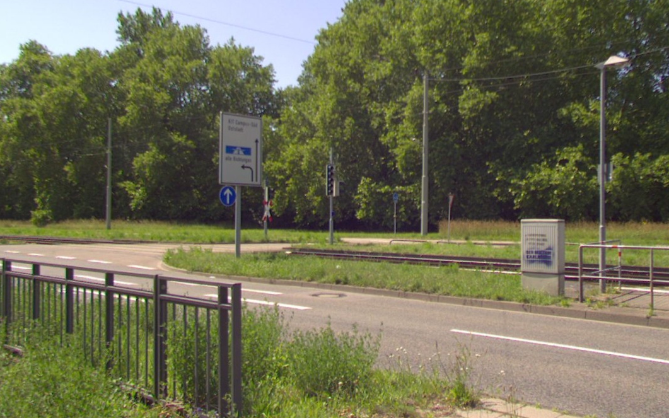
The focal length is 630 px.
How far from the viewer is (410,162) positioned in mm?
47666

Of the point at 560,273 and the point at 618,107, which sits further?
the point at 618,107

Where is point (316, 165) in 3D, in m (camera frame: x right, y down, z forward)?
(-1.49, -3.58, 53.00)

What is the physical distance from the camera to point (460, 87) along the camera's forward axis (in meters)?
47.7

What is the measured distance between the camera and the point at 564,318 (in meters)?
10.6

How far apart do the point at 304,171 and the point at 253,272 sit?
37.9 m

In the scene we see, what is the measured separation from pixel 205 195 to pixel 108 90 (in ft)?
57.4

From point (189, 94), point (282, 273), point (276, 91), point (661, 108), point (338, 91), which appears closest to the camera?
point (282, 273)

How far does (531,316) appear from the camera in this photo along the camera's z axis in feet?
35.3

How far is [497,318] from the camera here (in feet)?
34.7

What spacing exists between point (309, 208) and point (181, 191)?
2029 cm

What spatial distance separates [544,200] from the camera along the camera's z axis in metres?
43.0

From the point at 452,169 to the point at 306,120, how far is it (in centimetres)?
1817

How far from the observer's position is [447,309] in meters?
11.7

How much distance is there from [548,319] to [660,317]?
5.55 feet

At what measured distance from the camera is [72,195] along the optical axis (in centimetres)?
7517

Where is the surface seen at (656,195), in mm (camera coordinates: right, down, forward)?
(21879, -864, 41836)

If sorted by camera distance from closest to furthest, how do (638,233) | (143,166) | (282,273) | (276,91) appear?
(282,273) → (638,233) → (143,166) → (276,91)

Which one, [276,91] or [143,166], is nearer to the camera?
[143,166]

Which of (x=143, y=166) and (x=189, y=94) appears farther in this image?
(x=189, y=94)

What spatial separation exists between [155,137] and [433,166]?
119ft

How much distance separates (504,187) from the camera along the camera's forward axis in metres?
45.0

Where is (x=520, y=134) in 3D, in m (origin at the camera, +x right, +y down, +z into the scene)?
(13.73, -5.33, 45.86)
